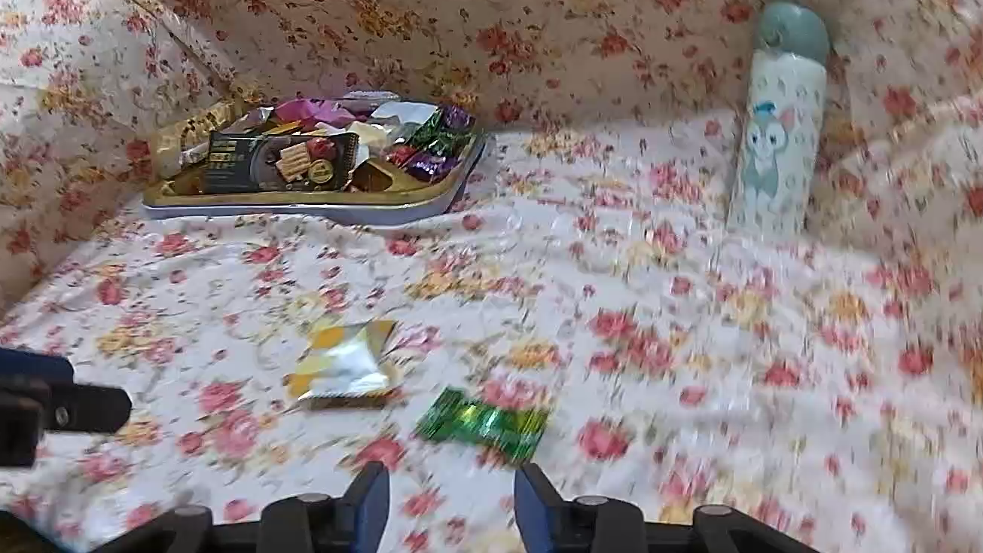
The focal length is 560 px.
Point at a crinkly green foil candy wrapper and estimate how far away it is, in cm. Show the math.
Location: (484, 423)
Edge pixels: (426, 411), (540, 439)
Size in pixels = √((540 - 426)² + (439 - 411)²) = 117 px
Actual size ≈ 5.9 cm
Distance from the camera = focal length × actual size / size in pixels = 560 × 5.9 / 117 = 28.2 cm
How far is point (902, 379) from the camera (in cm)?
26.6
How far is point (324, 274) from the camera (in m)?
0.396
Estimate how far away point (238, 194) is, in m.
0.440
